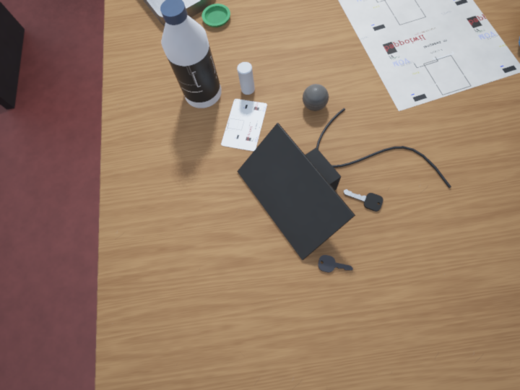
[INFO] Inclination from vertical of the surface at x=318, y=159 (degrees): 90°
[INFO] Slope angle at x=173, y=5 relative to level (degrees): 0°
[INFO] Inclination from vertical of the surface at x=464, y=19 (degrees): 90°
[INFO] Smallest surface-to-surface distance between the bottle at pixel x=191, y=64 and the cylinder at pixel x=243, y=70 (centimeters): 3.3 cm
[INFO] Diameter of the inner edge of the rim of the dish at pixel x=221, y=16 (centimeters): 4.1 cm
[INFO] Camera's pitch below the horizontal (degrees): 69°
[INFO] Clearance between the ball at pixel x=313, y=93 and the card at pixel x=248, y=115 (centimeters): 5.8 cm
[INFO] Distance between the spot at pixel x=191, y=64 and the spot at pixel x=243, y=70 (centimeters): 8.4 cm
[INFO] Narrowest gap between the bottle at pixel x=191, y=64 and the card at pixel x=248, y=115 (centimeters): 2.5 cm
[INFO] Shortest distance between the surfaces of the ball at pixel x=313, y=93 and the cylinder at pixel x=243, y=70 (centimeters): 8.0 cm
